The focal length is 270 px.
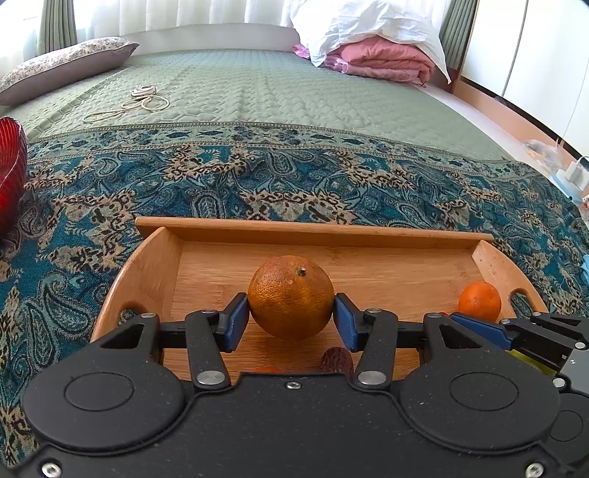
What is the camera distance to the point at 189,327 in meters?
0.09

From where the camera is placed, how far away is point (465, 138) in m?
0.63

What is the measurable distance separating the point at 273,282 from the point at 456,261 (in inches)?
8.42

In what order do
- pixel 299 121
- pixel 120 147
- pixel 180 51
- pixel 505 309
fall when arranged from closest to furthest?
pixel 505 309, pixel 120 147, pixel 299 121, pixel 180 51

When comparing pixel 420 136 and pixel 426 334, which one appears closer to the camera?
pixel 426 334

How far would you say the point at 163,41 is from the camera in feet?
3.45

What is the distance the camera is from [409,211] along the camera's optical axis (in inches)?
12.38

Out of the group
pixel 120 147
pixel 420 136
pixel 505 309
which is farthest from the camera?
pixel 420 136

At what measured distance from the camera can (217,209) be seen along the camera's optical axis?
263 mm

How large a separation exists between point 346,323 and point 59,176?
0.39m

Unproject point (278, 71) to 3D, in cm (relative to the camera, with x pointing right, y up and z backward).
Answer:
(-4.8, 54.8, -82.4)

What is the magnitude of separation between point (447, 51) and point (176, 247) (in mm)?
1743

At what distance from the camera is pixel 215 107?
47.6 centimetres

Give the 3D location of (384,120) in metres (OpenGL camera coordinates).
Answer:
(0.216, 0.262, -0.583)

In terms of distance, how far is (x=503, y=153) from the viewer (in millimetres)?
624

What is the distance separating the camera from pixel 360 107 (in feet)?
2.06

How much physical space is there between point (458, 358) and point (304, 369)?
11.7 cm

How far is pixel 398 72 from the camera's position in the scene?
1.00 metres

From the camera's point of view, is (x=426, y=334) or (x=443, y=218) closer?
(x=426, y=334)

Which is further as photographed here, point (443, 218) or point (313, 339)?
point (443, 218)

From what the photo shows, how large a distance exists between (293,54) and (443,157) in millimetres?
1065

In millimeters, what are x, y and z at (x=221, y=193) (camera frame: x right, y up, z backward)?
(-74, 40, -280)

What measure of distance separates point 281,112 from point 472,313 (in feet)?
1.55
